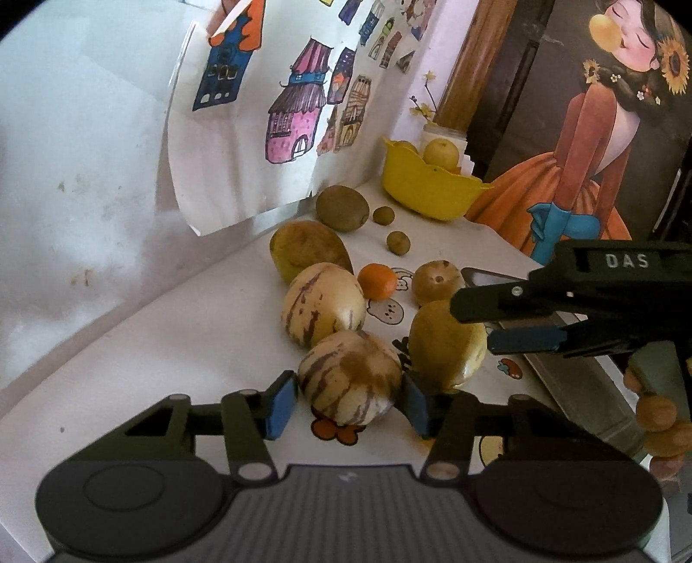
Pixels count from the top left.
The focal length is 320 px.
Operator: Check: the spot at pixel (474, 243) nearer than 1300 millimetres to camera?
Robot: Yes
Operator: Work out which of the spot at pixel (123, 504) and the spot at pixel (104, 344) is closer to the camera.
Robot: The spot at pixel (123, 504)
Operator: Depth estimate for the spot at pixel (188, 59), please.
Robot: Approx. 113 millimetres
